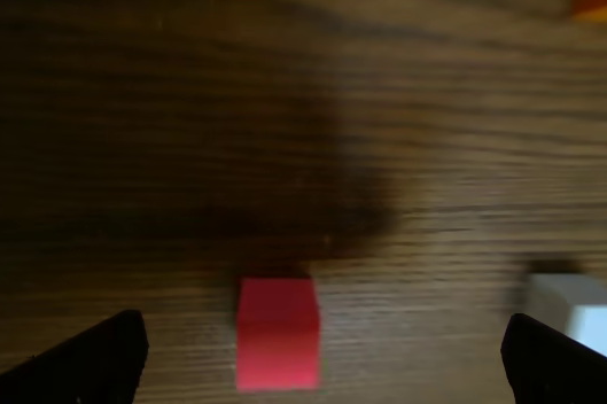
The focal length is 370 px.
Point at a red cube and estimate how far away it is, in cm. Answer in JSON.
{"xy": [277, 333], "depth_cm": 11.0}
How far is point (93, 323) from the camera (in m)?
0.13
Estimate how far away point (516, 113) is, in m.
0.14
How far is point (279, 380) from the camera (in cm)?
11.2
